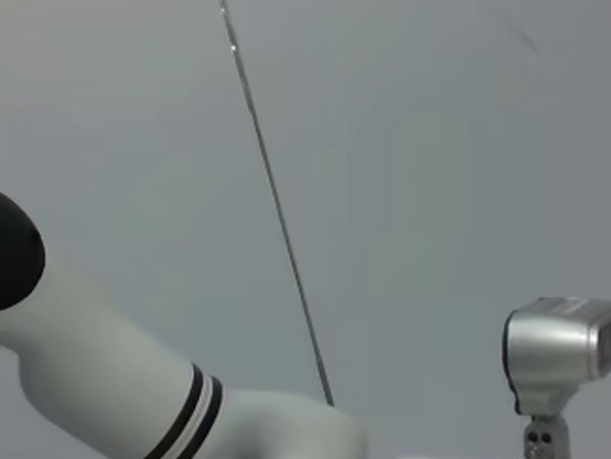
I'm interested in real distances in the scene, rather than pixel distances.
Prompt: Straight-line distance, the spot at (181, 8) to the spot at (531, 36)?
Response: ~292 millimeters

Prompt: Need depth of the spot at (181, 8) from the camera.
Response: ~903 millimeters

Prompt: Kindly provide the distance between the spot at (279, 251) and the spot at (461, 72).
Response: ~214 millimeters

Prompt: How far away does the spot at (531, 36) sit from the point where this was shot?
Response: ~951 millimeters

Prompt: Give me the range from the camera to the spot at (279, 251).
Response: ~900 millimeters

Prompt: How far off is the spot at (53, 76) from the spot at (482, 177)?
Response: ~352 millimeters

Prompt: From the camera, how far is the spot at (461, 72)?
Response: ~939 millimeters

